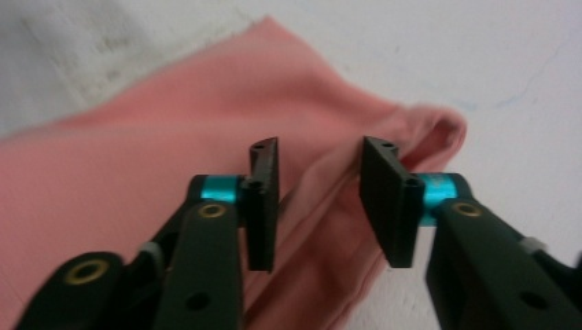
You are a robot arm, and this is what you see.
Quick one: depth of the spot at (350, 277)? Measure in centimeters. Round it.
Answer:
11 cm, roughly.
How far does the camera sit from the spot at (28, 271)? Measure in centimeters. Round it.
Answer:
11 cm or so.
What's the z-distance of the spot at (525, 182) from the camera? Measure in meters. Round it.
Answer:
The spot at (525, 182) sits about 0.15 m away.
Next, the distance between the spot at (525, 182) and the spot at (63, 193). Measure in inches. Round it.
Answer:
My estimate is 9 in.
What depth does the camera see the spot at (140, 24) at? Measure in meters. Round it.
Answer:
The camera is 0.21 m from the spot at (140, 24).
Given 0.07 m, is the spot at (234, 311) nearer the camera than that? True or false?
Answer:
true
